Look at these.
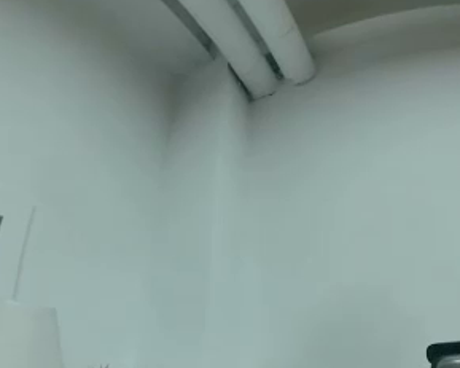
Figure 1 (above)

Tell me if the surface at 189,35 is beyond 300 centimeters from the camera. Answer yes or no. no
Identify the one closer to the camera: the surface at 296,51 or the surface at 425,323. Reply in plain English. Between the surface at 296,51 and the surface at 425,323, the one closer to the camera is the surface at 425,323.
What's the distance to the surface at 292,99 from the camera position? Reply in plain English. Seen from the camera, the surface at 292,99 lies at a depth of 124.2 centimeters.
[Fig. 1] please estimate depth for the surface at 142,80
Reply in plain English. The photo places the surface at 142,80 at a depth of 127.8 centimeters.
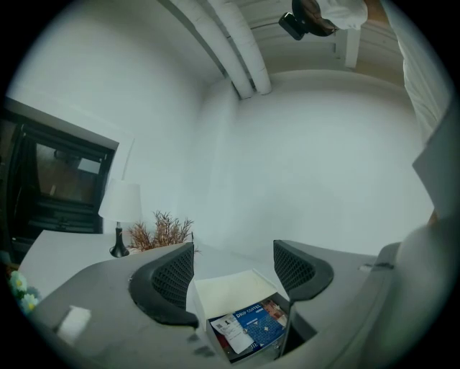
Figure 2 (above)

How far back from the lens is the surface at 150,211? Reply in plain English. From the lens, the surface at 150,211 is about 72.4 centimeters away.
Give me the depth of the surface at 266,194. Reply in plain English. Measured from the camera, the surface at 266,194 is 80.6 centimeters away.
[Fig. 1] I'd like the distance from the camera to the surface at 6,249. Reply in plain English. The depth of the surface at 6,249 is 55.1 centimeters.
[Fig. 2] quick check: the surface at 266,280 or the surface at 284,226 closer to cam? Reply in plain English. Looking at the surface at 266,280 and the surface at 284,226, what sits nearer the lens is the surface at 266,280.
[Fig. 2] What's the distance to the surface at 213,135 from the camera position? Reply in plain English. Seen from the camera, the surface at 213,135 lies at a depth of 88.6 centimeters.
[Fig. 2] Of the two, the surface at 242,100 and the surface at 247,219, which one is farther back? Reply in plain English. Comparing the surface at 242,100 with the surface at 247,219, the object at greater depth is the surface at 242,100.
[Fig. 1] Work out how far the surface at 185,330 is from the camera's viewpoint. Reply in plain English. The surface at 185,330 is at a depth of 70.6 centimeters.
